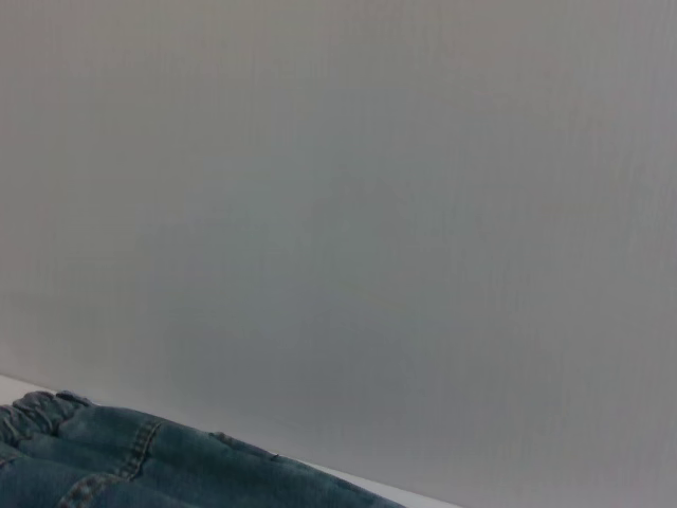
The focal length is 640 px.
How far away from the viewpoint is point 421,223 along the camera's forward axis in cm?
35.5

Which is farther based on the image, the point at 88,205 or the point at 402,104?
the point at 88,205

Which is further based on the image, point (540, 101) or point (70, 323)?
point (70, 323)

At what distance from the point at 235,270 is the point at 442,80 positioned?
0.174 meters

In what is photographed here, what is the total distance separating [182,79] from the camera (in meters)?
0.382

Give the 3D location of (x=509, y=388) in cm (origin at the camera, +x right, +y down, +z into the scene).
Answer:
(9.2, 7.5, 36.2)

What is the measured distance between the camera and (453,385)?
373 mm

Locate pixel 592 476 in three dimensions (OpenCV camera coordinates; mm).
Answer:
(136, 122, 356)

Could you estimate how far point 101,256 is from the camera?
44.6 centimetres

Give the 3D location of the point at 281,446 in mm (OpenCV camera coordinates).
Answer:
(-42, 126, 427)

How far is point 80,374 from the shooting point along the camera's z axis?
0.482m

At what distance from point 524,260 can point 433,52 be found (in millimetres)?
118

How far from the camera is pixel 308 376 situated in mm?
408

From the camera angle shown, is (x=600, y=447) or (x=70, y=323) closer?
(x=600, y=447)

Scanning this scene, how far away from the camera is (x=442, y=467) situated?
38.7 centimetres

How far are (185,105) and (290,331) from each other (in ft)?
0.500

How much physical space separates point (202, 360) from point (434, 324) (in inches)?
6.53

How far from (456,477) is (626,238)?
0.563 ft

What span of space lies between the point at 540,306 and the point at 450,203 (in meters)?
0.073

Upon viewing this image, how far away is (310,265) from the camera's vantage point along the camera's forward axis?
1.269 feet

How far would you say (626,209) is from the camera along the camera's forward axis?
31.8cm
